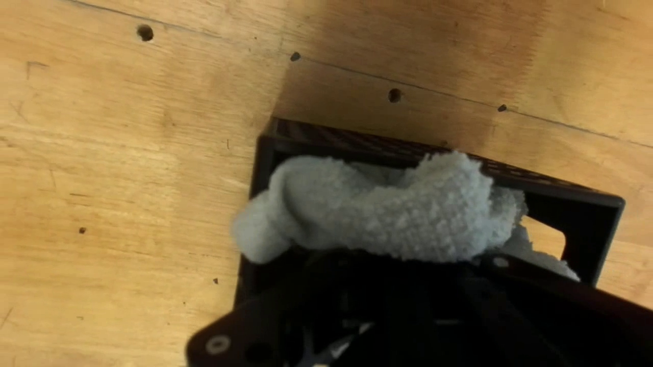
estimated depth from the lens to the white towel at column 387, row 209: 10.7 cm
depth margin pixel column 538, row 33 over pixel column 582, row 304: 15.2 cm
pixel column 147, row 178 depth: 24.6 cm
